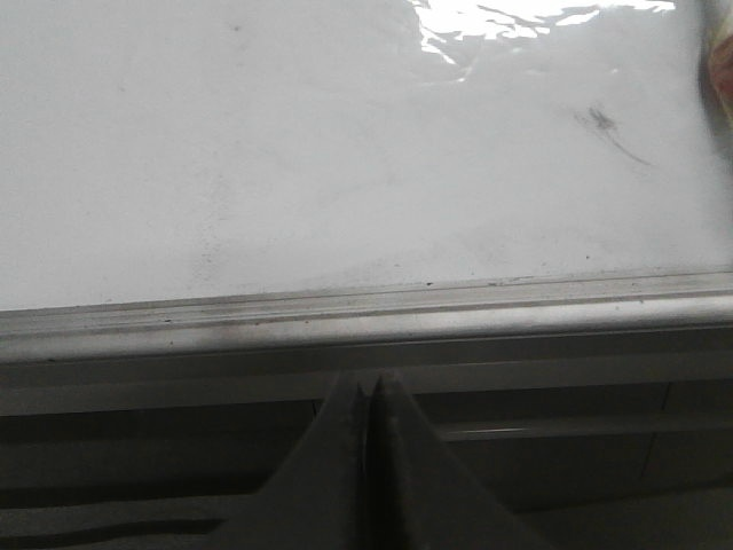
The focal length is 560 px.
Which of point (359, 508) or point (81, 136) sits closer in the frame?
point (359, 508)

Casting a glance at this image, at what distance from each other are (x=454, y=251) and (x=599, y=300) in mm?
53

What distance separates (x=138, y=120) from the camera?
218 mm

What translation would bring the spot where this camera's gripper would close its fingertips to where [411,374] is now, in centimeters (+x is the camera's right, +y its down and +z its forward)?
(1.7, 1.2, 9.1)

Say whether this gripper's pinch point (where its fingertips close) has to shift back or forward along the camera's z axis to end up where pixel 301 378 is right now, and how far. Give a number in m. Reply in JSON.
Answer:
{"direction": "forward", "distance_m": 0.092}

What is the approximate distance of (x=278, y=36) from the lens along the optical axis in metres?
0.218

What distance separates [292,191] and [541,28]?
0.364 feet

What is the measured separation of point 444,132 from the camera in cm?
21.0

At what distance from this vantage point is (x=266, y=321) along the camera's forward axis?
0.205 meters

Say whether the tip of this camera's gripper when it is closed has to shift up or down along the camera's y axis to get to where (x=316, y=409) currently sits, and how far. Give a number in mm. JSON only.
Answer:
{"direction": "down", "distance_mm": 28}

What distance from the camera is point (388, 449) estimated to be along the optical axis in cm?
8.4

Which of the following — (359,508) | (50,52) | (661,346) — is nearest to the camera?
(359,508)

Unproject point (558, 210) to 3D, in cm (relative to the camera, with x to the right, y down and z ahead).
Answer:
(6.9, -1.5, 20.5)

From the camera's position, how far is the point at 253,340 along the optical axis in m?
0.201

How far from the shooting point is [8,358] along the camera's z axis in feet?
0.673

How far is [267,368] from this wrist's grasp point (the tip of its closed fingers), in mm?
95

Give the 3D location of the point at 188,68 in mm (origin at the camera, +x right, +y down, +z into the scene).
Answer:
(-69, -71, 219)

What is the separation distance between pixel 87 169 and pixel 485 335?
0.161 m

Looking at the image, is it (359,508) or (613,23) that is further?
(613,23)

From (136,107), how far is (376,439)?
0.175m

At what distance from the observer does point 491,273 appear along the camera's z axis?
204mm

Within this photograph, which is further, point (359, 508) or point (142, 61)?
point (142, 61)

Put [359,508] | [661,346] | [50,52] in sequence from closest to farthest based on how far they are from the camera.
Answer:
[359,508]
[661,346]
[50,52]

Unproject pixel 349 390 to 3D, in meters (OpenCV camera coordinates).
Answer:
(-0.003, 0.025, 0.101)

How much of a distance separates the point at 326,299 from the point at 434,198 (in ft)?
0.178

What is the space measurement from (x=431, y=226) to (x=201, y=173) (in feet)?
0.292

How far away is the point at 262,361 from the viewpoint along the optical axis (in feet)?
0.663
